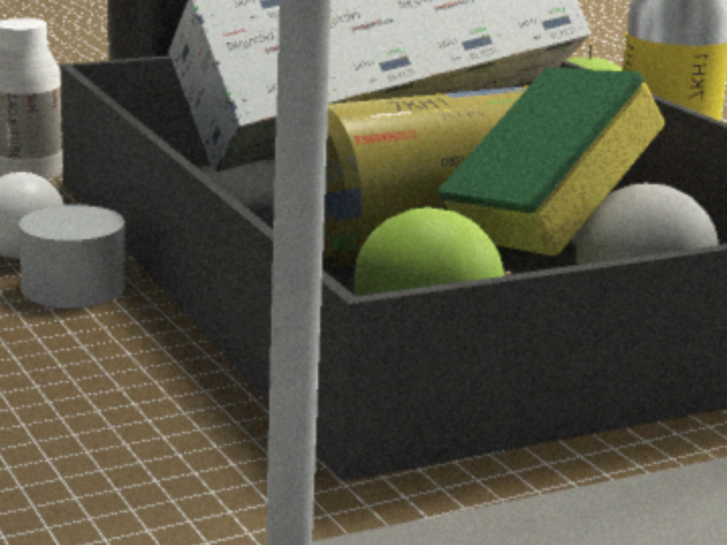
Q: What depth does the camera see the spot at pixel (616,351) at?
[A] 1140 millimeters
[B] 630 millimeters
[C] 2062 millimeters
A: B
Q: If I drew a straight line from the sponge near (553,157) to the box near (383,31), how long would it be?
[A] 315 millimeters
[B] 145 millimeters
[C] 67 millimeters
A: B
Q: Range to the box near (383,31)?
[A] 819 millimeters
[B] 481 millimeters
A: A
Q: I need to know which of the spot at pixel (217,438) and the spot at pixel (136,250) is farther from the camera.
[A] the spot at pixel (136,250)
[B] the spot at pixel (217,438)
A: A
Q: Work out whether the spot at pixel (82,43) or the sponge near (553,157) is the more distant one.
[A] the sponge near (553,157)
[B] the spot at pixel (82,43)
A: B
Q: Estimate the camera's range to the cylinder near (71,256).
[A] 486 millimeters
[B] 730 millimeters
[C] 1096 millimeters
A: B
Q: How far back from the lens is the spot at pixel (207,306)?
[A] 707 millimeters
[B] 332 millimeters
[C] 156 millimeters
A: A
